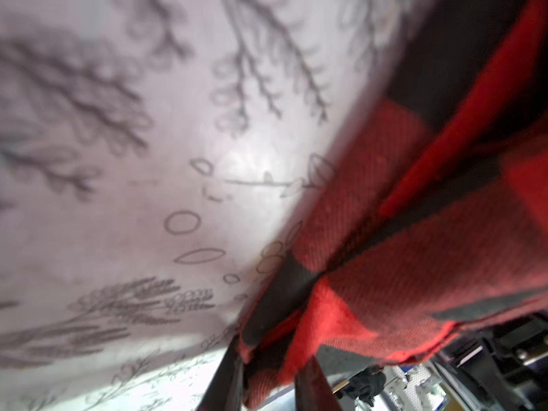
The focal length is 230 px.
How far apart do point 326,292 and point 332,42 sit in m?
0.052

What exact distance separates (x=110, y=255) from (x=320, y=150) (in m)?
0.043

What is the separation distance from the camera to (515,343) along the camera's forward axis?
18.4 centimetres

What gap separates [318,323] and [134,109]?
64mm

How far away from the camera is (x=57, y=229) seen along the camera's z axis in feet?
0.110

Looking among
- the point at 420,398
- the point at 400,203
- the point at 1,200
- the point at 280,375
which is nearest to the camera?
the point at 1,200

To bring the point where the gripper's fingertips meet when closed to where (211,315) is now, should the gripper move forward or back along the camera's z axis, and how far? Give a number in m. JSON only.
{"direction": "back", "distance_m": 0.022}

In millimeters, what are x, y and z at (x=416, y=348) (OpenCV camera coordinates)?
(59, 55, 94)

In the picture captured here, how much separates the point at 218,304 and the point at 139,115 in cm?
5.4

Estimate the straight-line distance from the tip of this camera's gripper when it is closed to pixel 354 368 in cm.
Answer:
5.2

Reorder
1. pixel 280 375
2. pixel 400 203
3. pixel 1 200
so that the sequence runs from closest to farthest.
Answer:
1. pixel 1 200
2. pixel 400 203
3. pixel 280 375

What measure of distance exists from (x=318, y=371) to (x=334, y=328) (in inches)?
0.57

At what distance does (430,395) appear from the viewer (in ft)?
3.249

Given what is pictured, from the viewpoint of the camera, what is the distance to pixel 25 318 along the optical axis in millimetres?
40

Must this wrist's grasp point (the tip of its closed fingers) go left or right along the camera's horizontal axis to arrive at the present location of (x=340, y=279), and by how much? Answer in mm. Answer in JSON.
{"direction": "right", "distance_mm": 18}

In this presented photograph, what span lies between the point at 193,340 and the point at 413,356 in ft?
0.327

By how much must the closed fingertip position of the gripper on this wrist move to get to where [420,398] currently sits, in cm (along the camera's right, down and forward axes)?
(65.8, 75.5, 91.8)

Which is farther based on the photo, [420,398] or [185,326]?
[420,398]

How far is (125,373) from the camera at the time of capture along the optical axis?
6.9 centimetres

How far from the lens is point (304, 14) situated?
0.110 feet

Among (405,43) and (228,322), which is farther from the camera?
(228,322)

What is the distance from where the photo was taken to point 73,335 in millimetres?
49

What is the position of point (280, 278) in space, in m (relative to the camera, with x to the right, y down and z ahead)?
(0.002, 0.020, 0.067)

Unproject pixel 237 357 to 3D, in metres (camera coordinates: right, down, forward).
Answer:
(-0.012, 0.048, 0.077)

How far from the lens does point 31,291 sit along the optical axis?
38 millimetres

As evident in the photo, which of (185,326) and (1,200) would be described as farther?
(185,326)

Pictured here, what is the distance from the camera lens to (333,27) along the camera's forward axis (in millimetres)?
36
